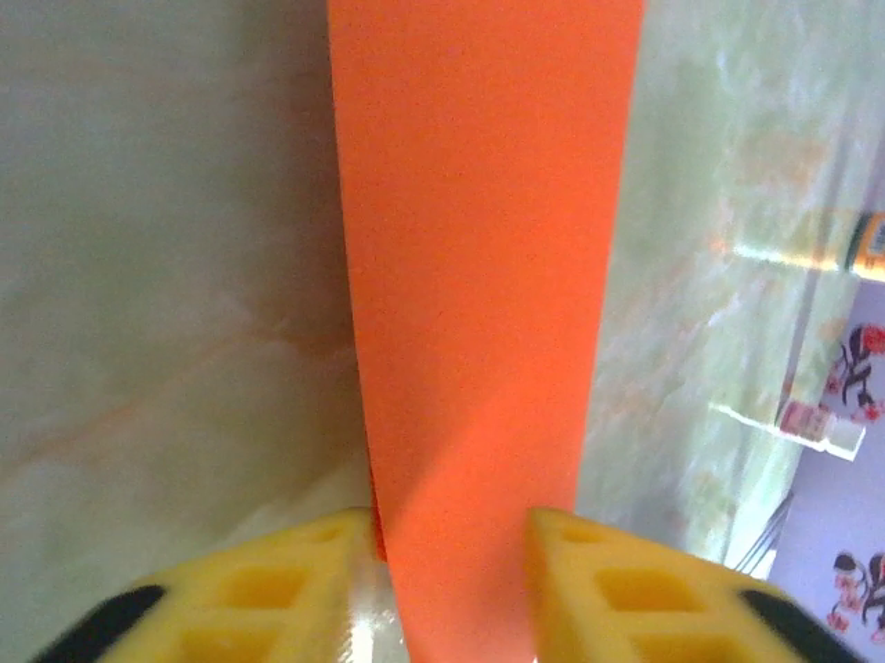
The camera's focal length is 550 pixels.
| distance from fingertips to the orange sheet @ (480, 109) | 7cm |
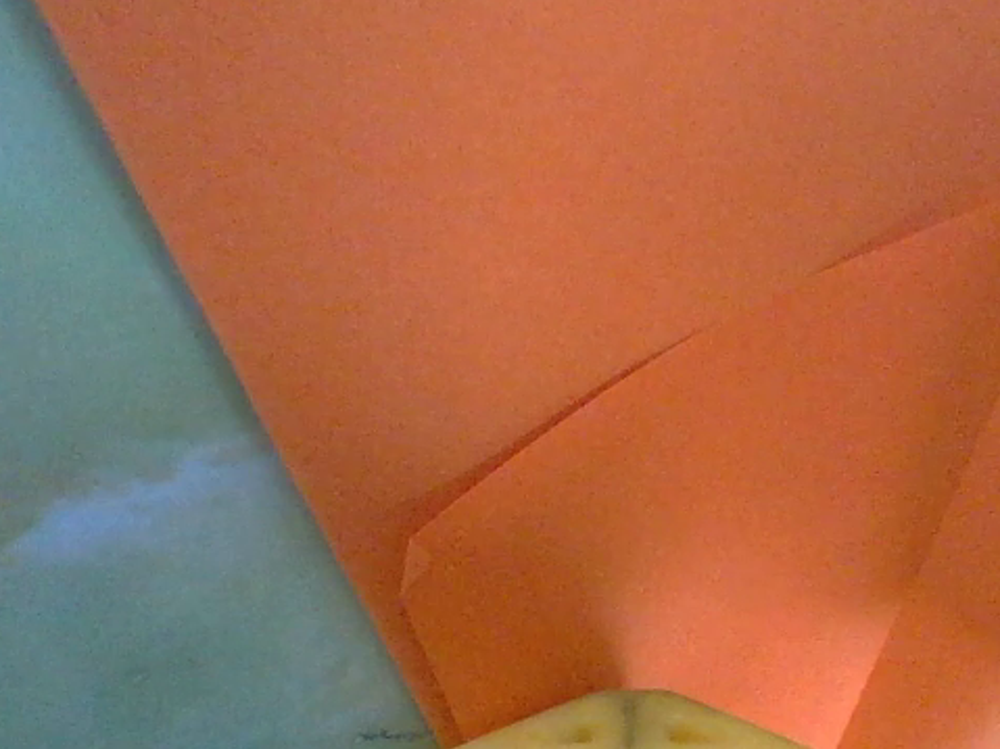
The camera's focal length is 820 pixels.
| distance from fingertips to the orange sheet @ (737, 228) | 5cm |
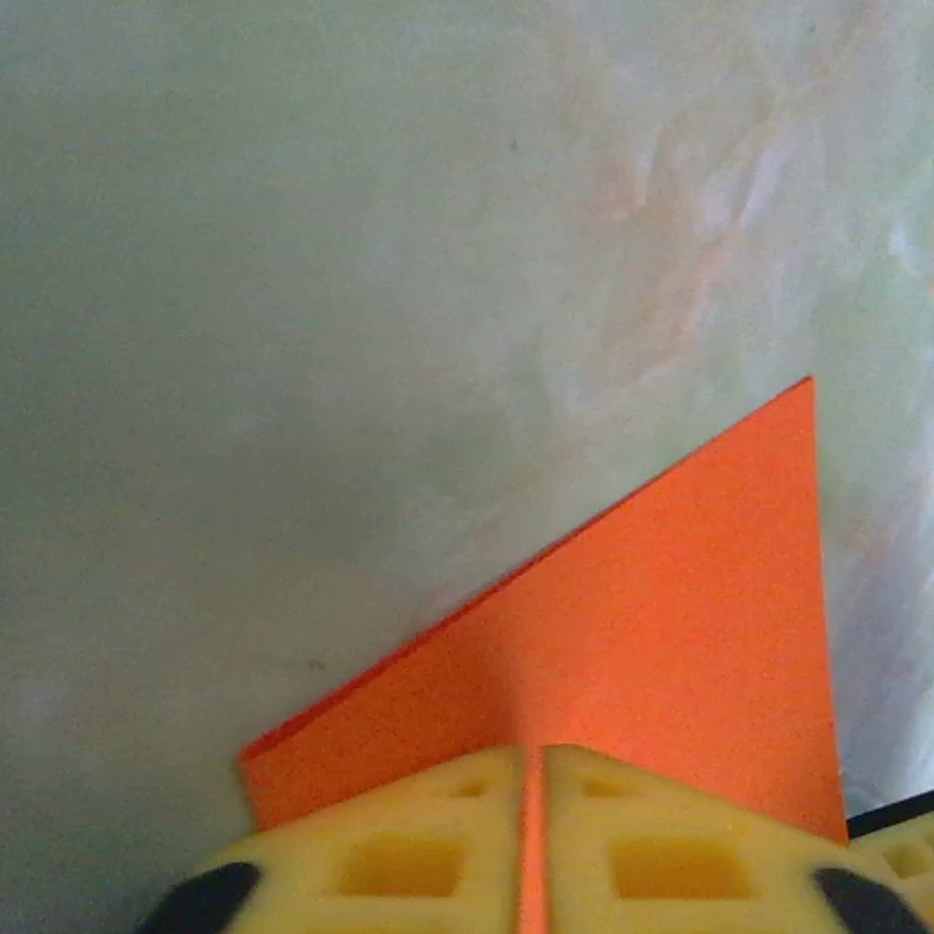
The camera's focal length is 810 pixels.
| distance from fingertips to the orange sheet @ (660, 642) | 3cm |
